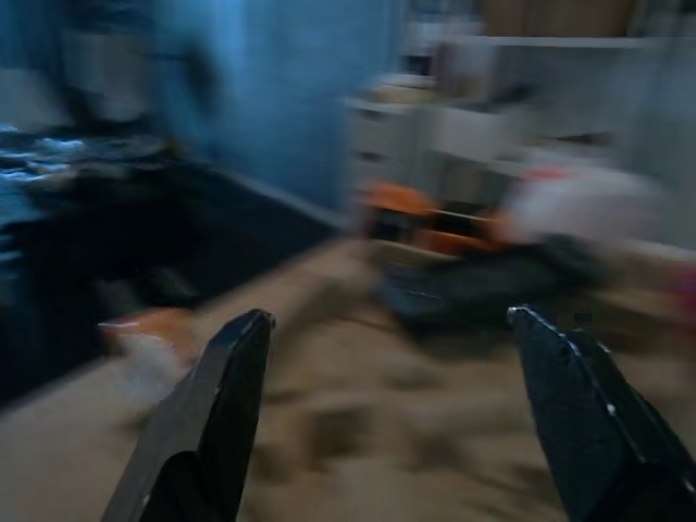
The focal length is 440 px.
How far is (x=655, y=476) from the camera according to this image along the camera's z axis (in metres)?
0.062

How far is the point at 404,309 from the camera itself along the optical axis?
1.355 ft

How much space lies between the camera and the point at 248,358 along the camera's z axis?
0.089m

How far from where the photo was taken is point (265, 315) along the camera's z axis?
10.3 centimetres

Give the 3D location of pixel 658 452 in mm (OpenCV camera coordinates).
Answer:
(44, 28, 63)

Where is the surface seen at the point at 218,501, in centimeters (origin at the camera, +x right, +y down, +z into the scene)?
(-2.1, 3.9, 7.1)

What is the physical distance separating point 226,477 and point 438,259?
0.420 m

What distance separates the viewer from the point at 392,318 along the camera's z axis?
0.436m

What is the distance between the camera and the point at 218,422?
2.85 inches

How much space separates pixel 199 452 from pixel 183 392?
0.013 m

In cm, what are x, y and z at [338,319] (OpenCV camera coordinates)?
(-1.3, 5.6, 42.8)

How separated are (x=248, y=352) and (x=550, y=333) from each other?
62 mm

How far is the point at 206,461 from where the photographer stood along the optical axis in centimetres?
6.7

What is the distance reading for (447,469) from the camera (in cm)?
27.8

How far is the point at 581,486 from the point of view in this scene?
76mm

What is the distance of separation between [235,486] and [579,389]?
0.064 meters

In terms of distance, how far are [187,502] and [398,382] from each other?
29.8 centimetres
